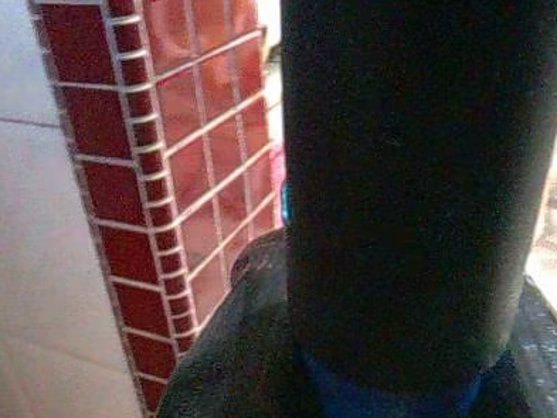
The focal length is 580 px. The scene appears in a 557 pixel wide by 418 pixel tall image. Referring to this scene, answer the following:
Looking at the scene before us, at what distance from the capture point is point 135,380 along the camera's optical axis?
1.575ft

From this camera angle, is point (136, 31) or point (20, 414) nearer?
point (136, 31)

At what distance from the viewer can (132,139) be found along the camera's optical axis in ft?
1.16

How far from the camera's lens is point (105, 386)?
509mm

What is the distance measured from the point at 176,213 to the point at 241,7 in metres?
0.16

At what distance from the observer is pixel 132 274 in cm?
41.1

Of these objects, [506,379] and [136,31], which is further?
[136,31]

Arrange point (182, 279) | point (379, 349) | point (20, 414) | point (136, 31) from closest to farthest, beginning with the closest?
point (379, 349)
point (136, 31)
point (182, 279)
point (20, 414)

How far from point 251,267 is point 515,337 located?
33mm

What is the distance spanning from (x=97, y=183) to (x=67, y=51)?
0.09 m

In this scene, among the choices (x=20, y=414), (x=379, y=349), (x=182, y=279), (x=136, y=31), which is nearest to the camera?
(x=379, y=349)

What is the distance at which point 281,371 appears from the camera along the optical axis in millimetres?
61

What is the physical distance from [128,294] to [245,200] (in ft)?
0.41

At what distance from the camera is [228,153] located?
1.470ft

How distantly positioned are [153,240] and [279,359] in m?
0.34

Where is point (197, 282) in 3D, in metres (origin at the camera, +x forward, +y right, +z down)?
(0.431, -0.059, 0.054)

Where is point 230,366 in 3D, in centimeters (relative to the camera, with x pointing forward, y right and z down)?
(6.2, -0.5, 1.7)

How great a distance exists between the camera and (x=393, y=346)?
5.6cm

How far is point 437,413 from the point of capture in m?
0.06

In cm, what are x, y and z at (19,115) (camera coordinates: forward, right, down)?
(39.1, -17.0, -6.2)

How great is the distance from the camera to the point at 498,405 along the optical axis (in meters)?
0.06

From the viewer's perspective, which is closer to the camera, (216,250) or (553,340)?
(553,340)

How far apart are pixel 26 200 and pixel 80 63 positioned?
0.14m
